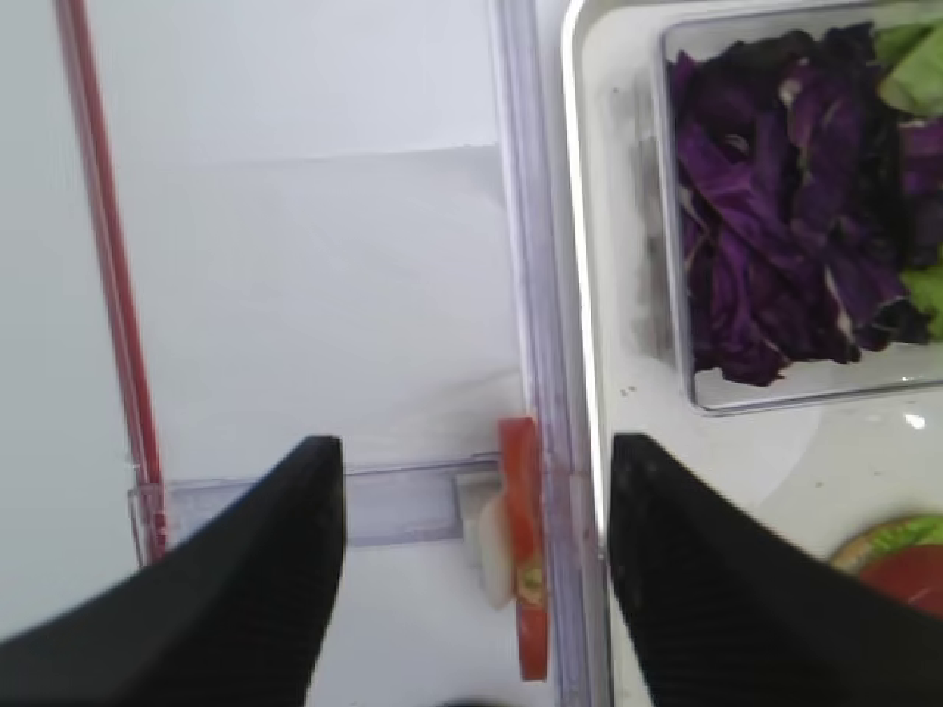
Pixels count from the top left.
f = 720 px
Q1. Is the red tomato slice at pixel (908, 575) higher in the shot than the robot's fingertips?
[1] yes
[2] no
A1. 2

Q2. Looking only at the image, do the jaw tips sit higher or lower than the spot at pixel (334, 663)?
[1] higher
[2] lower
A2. 1

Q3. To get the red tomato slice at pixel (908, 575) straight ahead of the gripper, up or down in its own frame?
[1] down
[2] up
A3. 1

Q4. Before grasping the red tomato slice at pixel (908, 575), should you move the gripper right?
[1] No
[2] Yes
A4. 2

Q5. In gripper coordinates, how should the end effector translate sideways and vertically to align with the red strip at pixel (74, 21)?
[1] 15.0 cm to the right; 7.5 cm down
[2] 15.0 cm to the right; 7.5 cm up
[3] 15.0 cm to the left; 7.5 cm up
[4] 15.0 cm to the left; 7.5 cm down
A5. 3

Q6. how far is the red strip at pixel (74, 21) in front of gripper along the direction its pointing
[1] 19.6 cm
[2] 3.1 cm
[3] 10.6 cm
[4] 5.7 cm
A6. 1

